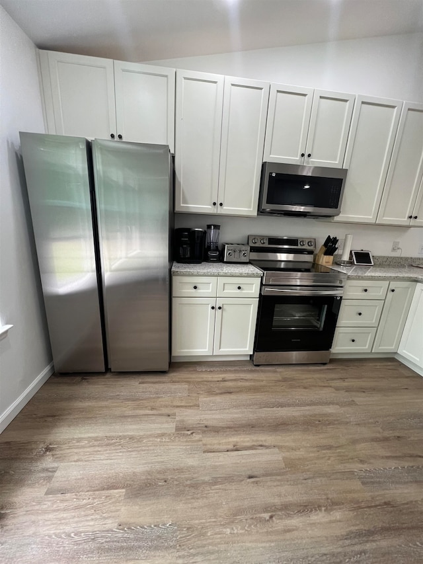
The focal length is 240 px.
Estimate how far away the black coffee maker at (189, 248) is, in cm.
225.0
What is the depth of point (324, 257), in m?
2.627
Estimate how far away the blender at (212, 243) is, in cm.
240.4
